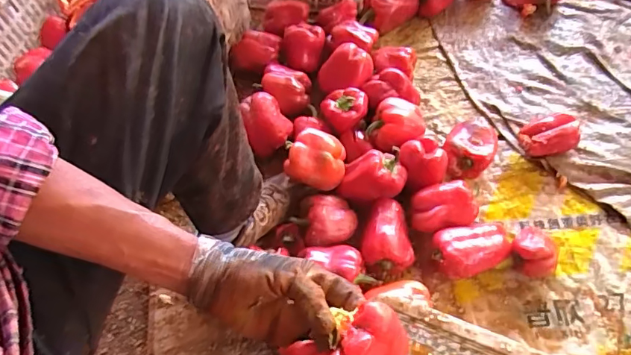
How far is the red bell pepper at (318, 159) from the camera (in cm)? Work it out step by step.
Endpoints: (288, 149), (345, 171)
Physical size: about 10.5 cm
Apparent size = sqrt((345 - 288)^2 + (171 - 149)^2) = 61 px
Focal length: about 470 px
Depth = focal length * physical size / apparent size = 470 * 10.5 / 61 = 80.9 cm
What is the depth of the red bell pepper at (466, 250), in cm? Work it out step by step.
Endpoints: (432, 256), (512, 244)
Physical size: about 13.6 cm
Apparent size = sqrt((512 - 432)^2 + (256 - 244)^2) = 81 px
Depth = focal length * physical size / apparent size = 470 * 13.6 / 81 = 78.9 cm
